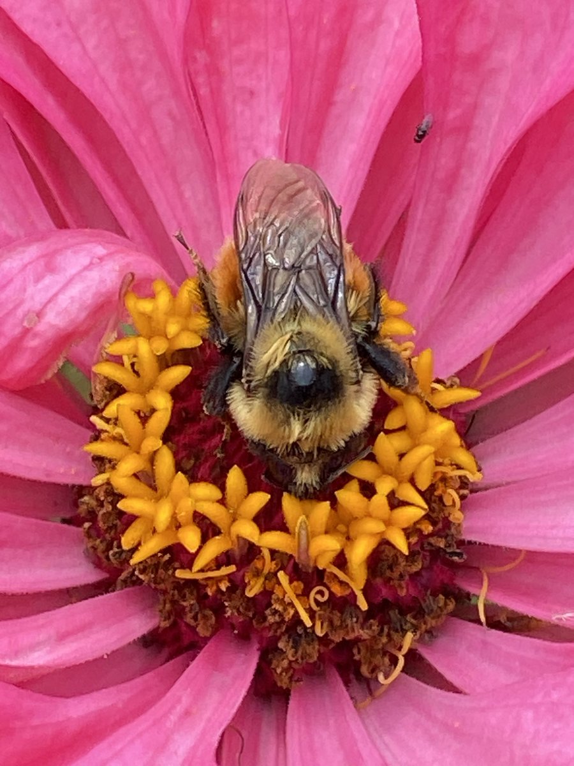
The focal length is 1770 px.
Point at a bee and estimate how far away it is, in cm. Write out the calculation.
Location: (295, 329)
Endpoints: (275, 159), (316, 490)
Apparent span = √((316 − 275)² + (490 − 159)²) = 334 px
Real span ≈ 1.6 cm
Distance from the camera = focal length × real span ÷ apparent span = 1770 × 1.6 ÷ 334 = 8.5 cm
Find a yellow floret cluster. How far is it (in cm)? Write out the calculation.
Location: (238, 509)
Endpoints: (95, 422), (459, 505)
Apparent span = √((459 − 95)² + (505 − 422)²) = 373 px
Real span ≈ 2.0 cm
Distance from the camera = focal length × real span ÷ apparent span = 1770 × 2.0 ÷ 373 = 9.5 cm
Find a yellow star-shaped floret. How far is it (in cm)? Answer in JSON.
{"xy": [230, 518], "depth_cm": 9.3}
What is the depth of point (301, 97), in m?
0.103
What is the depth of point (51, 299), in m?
0.086
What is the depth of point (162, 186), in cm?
10.3
